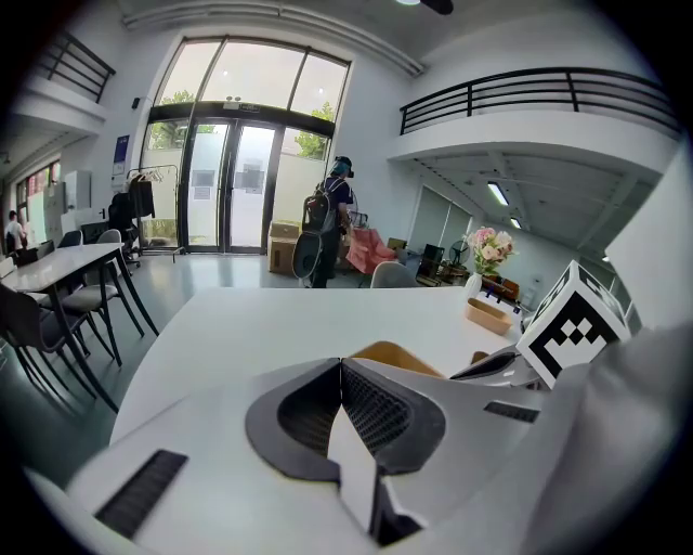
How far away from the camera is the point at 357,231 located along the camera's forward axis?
277.9 cm

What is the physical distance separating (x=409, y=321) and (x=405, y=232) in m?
4.07

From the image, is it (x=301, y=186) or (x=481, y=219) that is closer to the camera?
(x=301, y=186)

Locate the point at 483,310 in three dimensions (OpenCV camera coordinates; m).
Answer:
(0.517, 0.124, 0.487)

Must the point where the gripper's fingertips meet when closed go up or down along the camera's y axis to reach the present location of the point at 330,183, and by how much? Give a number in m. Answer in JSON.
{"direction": "up", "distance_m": 0.961}

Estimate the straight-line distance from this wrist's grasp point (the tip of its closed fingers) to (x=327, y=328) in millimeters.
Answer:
223

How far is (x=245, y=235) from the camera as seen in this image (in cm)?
280.4

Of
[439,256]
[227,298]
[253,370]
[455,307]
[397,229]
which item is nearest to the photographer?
[253,370]

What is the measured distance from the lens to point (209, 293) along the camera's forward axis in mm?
333

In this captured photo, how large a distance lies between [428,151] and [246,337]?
3.31 meters

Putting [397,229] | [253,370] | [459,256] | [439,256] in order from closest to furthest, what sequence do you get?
[253,370]
[397,229]
[439,256]
[459,256]

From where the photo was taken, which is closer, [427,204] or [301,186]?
[301,186]

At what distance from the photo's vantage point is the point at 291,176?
8.863ft

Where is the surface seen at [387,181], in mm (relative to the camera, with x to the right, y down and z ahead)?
(949, -2073, 3186)

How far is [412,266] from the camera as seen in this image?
3789mm

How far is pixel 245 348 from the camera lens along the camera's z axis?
22.8cm

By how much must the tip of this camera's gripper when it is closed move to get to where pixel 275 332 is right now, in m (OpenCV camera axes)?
(-0.134, 0.050, 0.172)

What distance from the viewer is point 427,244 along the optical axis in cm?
446.6

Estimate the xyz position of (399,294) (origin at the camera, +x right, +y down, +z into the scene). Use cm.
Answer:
(19.7, 6.2, 55.8)

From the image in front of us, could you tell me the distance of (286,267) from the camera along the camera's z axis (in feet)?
8.12

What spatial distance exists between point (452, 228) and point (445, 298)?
18.412ft

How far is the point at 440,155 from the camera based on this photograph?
8.231ft

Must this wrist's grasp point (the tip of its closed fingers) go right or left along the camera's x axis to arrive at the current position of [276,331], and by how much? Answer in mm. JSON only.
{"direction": "left", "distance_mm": 133}

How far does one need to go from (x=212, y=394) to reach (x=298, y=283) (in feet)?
7.28

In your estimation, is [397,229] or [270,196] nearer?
[270,196]

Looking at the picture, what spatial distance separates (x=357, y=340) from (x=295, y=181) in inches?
128.53

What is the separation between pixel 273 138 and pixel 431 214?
427.4 cm
